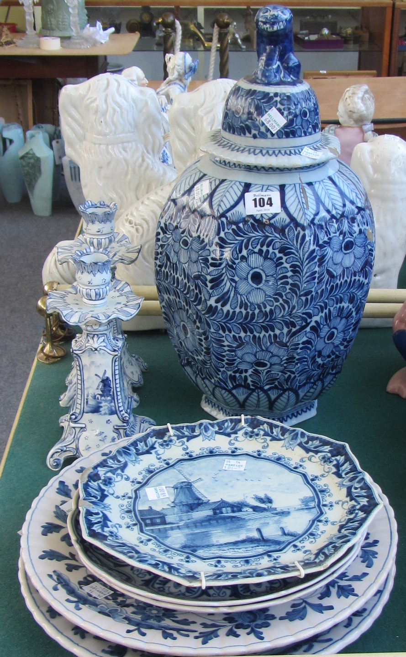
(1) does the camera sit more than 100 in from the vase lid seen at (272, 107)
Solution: no
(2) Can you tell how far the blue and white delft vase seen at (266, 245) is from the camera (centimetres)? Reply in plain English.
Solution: The blue and white delft vase seen at (266, 245) is at a depth of 136.3 cm.
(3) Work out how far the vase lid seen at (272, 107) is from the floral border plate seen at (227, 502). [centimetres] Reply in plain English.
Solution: The actual distance between the vase lid seen at (272, 107) and the floral border plate seen at (227, 502) is close to 49.7 cm.
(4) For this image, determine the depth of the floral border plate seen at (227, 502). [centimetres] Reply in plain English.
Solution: The distance from the camera to the floral border plate seen at (227, 502) is 130.2 cm.
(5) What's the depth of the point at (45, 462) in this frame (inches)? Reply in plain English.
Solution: The point at (45, 462) is at a depth of 59.8 in.
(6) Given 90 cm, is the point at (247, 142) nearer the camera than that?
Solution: no
